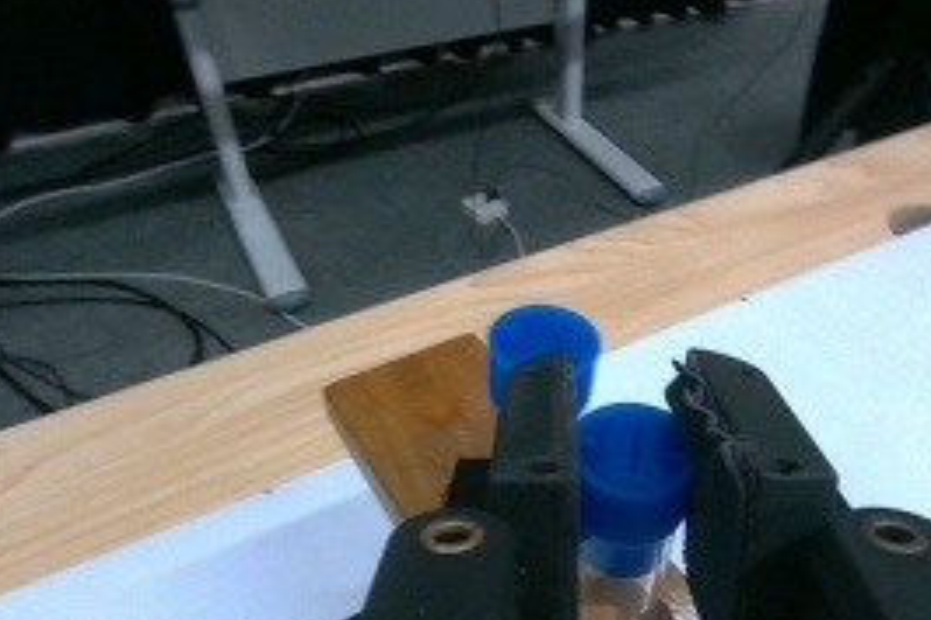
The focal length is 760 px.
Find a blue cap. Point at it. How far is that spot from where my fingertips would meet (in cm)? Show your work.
Where the fingertips would meet: at (621, 443), depth ≈ 11.4 cm
Blue cap: at (631, 446), depth ≈ 9.5 cm
Ahead = object depth - fingertip depth = 9.5 - 11.4 = -1.9 cm
Right of the fingertips ≈ 0.0 cm
Down from the fingertips ≈ -0.1 cm
Total distance = sqrt(ahead^2 + right^2 + down^2) = sqrt((-1.9)^2 + 0.0^2 + (-0.1)^2) = 1.9 cm
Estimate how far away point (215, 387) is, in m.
0.31
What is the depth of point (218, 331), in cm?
126.5
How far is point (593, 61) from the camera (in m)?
2.10
